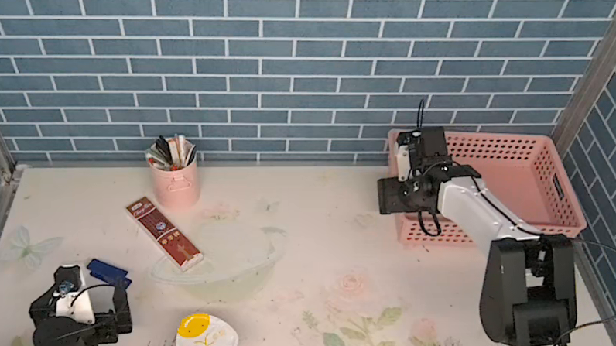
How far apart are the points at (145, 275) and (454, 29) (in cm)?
71.5
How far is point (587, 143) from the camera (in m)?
1.141
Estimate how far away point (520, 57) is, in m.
1.070
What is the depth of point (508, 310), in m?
0.663
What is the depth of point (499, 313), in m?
0.666
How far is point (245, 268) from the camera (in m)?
1.062
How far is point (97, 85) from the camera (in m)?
1.112
